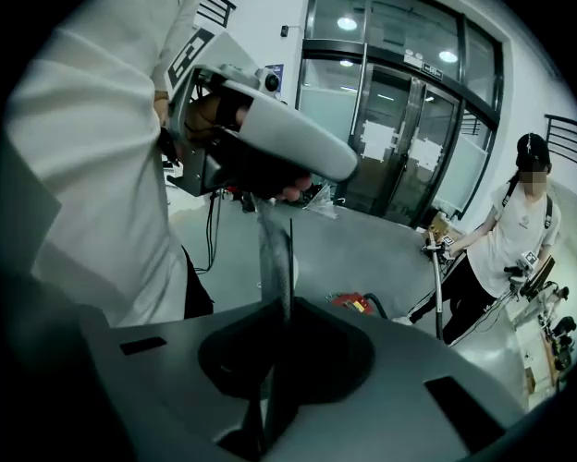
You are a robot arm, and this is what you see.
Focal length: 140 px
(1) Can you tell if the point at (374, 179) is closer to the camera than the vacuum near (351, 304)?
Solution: No.
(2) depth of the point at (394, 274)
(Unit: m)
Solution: 1.35 metres.
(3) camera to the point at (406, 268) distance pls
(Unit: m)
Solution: 1.43 metres.
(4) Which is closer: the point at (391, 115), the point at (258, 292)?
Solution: The point at (258, 292).
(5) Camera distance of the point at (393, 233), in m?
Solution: 2.01 metres.
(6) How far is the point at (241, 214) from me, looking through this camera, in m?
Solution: 1.92 metres.
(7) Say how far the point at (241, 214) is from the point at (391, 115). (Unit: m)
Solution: 2.67 metres.
